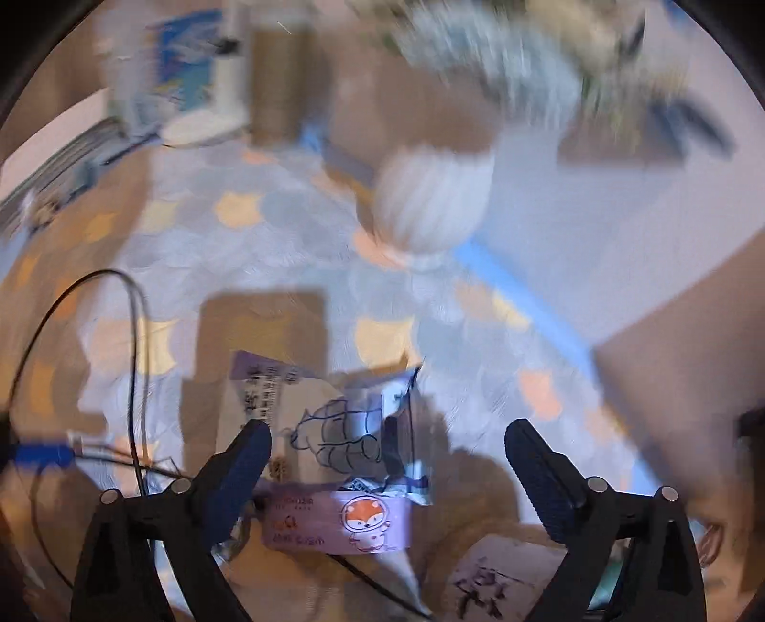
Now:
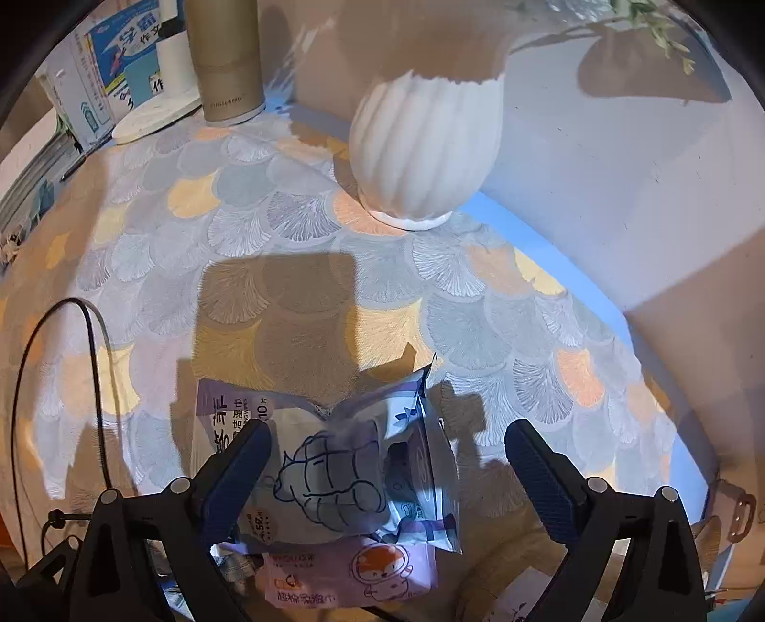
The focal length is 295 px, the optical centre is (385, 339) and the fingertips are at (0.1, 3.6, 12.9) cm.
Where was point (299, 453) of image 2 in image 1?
[319, 412]
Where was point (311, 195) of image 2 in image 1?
[337, 227]
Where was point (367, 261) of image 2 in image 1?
[377, 284]
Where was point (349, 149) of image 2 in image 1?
[372, 196]
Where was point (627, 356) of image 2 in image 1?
[586, 387]
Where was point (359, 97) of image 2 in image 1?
[383, 151]
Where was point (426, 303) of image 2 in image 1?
[418, 321]
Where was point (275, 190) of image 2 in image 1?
[309, 218]
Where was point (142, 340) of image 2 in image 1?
[182, 317]
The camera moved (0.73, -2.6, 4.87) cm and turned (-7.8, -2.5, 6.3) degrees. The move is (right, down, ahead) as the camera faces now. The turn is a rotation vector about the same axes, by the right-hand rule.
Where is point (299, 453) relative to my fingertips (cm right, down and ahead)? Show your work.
Match in image 1: (319, 412)
Lens distortion: too large to triangulate
Depth by eye ≈ 10.2 cm
Right of the camera ≈ -3.3 cm
Down from the camera ≈ 4.3 cm
Offset = (right, down, depth) - fingertips = (-3.3, 4.3, 10.2) - (0.1, 3.6, 12.9) = (-3.4, 0.7, -2.7) cm
Between the fingers? maybe
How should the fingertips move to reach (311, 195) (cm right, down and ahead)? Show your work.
Match in image 1: (337, 227)
Lens distortion: too large to triangulate
Depth by eye ≈ 18.3 cm
Right of the camera ≈ -5.2 cm
Down from the camera ≈ -10.0 cm
Offset = (right, down, depth) - fingertips = (-5.2, -10.0, 18.3) - (0.1, 3.6, 12.9) = (-5.3, -13.6, 5.4) cm
Between the fingers? no
